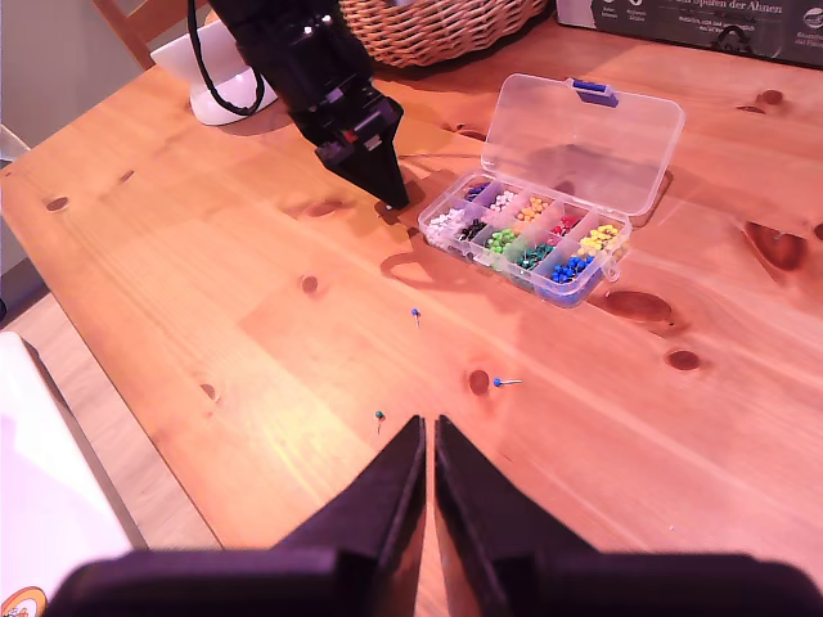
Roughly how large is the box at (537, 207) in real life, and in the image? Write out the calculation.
Actual size ≈ 13.2 cm
Edge pixels: (505, 275), (596, 85)
Size in the image = √((596 - 505)² + (275 - 85)²) = 211 px
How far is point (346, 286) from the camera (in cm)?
40.1
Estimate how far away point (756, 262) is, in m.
0.309
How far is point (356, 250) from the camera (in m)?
0.423
